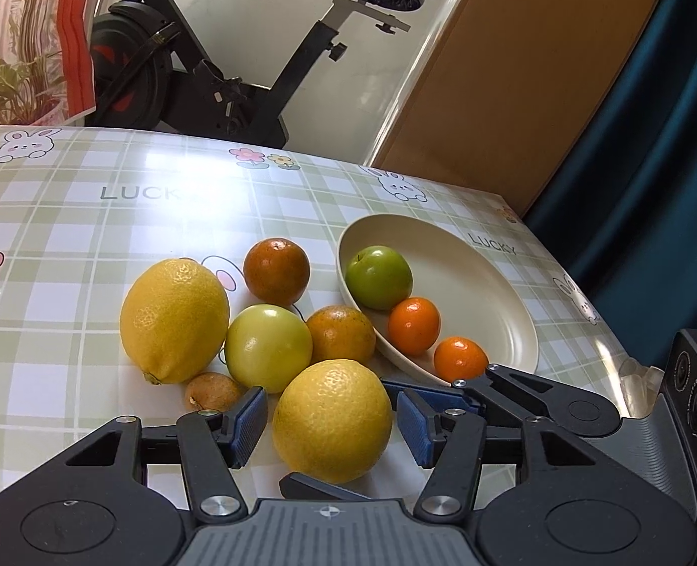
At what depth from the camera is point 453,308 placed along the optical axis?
0.32 meters

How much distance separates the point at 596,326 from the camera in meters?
0.45

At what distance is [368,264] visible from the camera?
25.7 cm

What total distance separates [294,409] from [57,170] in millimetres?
306

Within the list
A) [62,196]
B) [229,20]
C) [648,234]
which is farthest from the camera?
[229,20]

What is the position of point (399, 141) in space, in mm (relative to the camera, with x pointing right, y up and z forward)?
(95, 261, 652)

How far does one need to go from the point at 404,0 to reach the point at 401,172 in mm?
462

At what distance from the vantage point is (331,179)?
422 mm

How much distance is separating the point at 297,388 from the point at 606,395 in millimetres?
373

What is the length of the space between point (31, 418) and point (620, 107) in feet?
2.78

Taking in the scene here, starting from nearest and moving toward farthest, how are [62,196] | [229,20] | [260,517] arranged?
[260,517] → [62,196] → [229,20]

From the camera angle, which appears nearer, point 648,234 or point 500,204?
point 648,234

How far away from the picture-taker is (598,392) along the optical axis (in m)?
0.34

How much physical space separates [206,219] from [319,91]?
1.09 metres

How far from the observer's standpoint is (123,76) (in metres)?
0.83

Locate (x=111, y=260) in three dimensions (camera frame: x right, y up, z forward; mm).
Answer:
(-159, 18, 216)

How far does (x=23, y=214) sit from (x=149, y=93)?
911 mm

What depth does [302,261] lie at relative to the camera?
23.7 cm

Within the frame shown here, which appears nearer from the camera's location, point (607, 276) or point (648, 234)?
point (648, 234)

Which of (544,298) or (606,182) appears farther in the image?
(606,182)

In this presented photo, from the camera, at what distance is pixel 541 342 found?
0.35 m

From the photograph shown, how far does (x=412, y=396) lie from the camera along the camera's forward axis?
130 mm

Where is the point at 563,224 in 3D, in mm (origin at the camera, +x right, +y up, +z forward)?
(419, 119, 639)
